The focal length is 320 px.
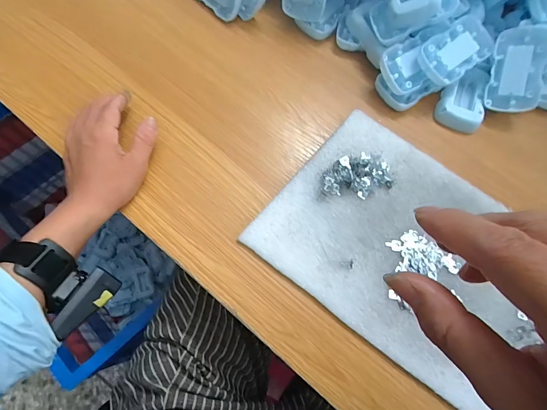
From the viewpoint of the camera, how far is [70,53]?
1.329 feet

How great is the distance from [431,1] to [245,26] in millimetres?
223

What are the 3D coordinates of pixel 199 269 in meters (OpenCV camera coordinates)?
(-0.074, 0.065, 0.320)

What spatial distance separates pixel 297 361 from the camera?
11.56 inches

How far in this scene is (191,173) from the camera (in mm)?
353

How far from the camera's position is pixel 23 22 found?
0.42 metres

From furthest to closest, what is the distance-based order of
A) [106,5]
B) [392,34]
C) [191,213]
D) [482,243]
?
1. [106,5]
2. [392,34]
3. [191,213]
4. [482,243]

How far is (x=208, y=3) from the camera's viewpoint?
17.30 inches

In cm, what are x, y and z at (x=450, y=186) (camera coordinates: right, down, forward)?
(19.5, -2.0, 35.7)

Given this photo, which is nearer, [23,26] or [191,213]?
[191,213]

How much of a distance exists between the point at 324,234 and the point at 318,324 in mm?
89

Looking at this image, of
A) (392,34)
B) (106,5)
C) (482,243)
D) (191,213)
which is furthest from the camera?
(106,5)

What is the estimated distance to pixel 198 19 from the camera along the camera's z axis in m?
0.43

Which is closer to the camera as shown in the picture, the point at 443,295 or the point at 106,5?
the point at 443,295

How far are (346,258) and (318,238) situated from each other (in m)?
0.03

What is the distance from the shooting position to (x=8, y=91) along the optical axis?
1.244 ft

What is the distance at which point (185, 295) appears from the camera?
400 mm

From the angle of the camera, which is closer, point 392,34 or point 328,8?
point 392,34

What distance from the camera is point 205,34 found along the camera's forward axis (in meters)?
0.42

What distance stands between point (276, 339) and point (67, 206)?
0.757 feet

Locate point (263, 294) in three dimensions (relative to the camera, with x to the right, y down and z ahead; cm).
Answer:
(-1.0, 8.9, 31.3)

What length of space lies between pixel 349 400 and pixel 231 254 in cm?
17.4

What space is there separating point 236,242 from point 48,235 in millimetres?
167
